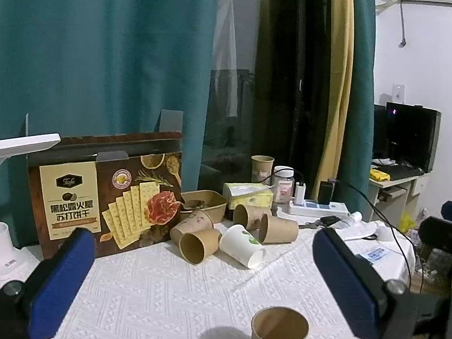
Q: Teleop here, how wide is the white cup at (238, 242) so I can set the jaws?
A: 6 centimetres.
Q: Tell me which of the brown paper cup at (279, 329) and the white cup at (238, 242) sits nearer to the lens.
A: The brown paper cup.
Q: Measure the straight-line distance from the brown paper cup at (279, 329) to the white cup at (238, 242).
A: 23 centimetres.
